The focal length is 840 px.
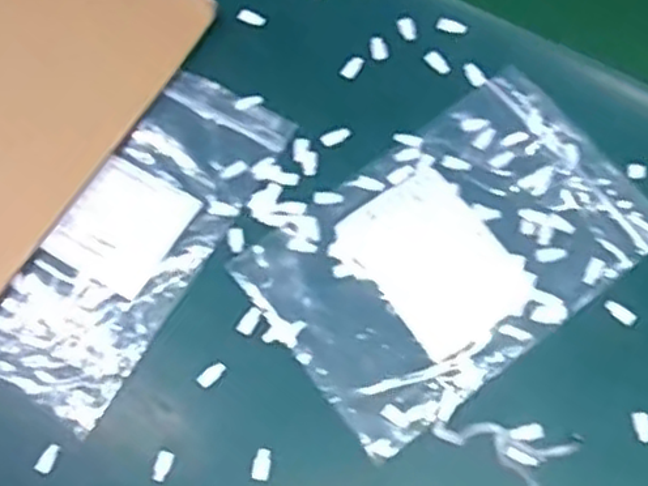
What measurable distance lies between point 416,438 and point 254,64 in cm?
17.8

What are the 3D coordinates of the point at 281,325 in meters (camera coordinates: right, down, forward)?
(-0.017, 0.033, 0.329)

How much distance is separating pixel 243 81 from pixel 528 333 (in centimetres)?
16.3

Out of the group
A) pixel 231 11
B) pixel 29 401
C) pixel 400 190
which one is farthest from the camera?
pixel 231 11

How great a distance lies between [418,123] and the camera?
1.194 ft

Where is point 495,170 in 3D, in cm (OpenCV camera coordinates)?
(7.2, -3.1, 35.7)

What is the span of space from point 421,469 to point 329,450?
0.034 metres

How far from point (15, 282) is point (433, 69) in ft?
0.654

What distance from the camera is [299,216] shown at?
1.144ft

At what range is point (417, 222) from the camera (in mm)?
345

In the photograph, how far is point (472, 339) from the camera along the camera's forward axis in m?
0.325

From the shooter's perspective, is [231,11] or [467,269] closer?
[467,269]

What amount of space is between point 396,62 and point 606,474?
0.192m

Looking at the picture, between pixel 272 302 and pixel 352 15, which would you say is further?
pixel 352 15

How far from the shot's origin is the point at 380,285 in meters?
0.337

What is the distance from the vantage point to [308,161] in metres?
0.359

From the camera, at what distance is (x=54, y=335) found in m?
0.328

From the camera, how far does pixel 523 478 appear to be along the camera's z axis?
309 millimetres

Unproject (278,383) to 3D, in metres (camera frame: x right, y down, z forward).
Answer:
(-0.017, 0.054, 0.322)

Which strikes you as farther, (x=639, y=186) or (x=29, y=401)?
(x=639, y=186)

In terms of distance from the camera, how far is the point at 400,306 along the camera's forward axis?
333 mm

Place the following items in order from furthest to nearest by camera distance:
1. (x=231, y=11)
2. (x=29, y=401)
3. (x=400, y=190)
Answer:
(x=231, y=11)
(x=400, y=190)
(x=29, y=401)

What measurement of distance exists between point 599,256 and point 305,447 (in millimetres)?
139
